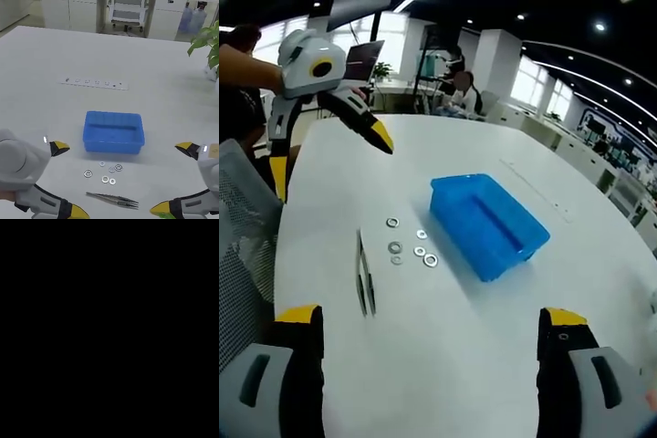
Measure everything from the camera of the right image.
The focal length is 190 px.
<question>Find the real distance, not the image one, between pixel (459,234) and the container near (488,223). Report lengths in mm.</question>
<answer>About 84 mm.</answer>
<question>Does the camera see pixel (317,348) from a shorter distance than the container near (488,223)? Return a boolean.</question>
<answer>True</answer>
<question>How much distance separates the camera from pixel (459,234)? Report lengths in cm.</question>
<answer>It's roughly 26.2 cm from the lens.</answer>
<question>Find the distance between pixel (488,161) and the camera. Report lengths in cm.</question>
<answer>The camera is 53.8 cm from pixel (488,161).</answer>
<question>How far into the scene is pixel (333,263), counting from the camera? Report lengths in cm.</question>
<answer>21.0 cm, roughly.</answer>
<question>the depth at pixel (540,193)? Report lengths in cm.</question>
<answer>Looks like 46.6 cm.</answer>
